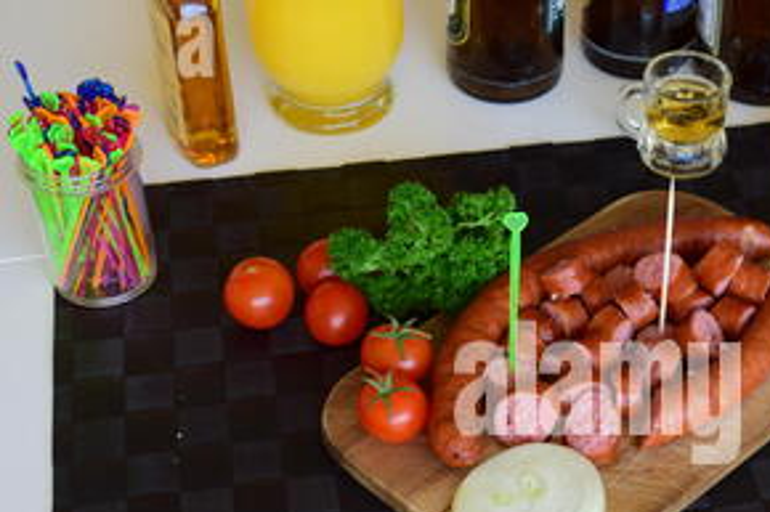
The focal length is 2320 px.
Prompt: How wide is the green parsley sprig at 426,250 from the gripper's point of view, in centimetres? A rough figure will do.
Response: Close to 7cm.

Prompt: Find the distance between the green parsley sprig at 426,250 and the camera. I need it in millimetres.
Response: Around 879mm.

